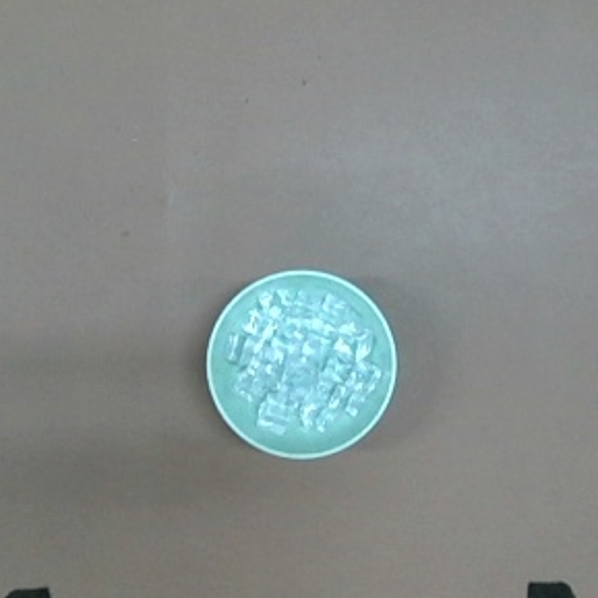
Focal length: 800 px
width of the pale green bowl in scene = 136 millimetres
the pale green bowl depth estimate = 593 millimetres
